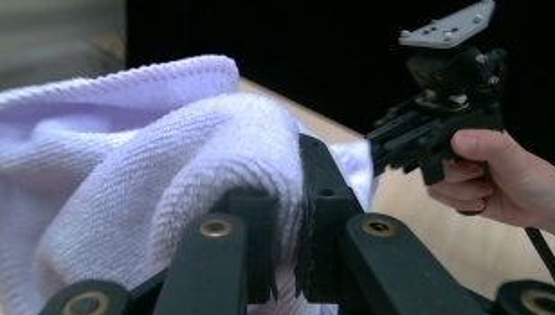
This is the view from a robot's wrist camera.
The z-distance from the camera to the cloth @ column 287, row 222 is 0.084 m.
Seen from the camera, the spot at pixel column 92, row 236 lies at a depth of 0.096 m.
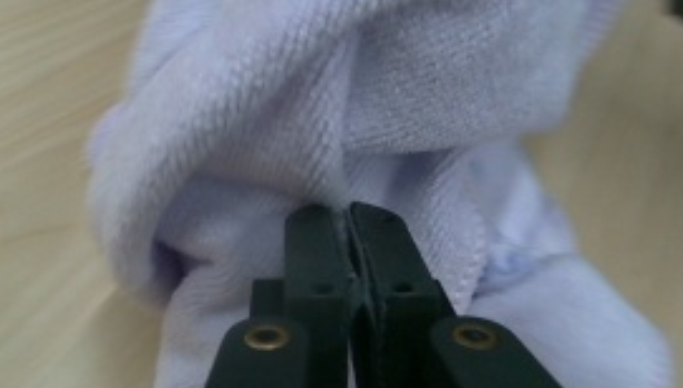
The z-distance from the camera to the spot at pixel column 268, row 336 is 0.071 m.
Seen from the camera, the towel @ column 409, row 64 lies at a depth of 0.103 m.
